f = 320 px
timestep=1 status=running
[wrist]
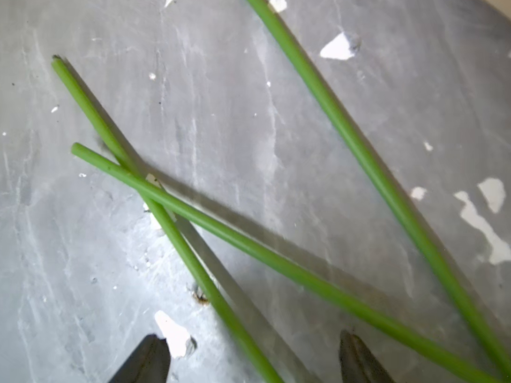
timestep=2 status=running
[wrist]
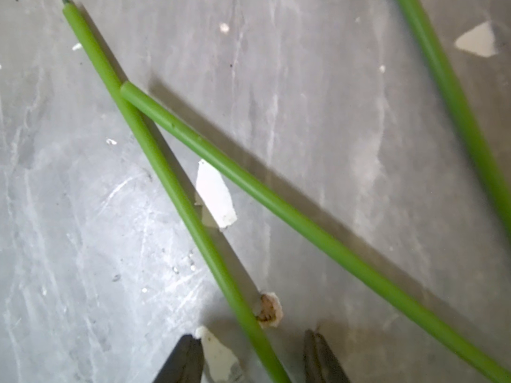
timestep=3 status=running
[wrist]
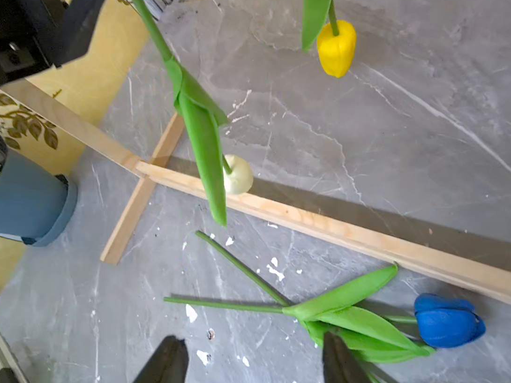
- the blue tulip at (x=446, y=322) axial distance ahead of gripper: 0.094 m
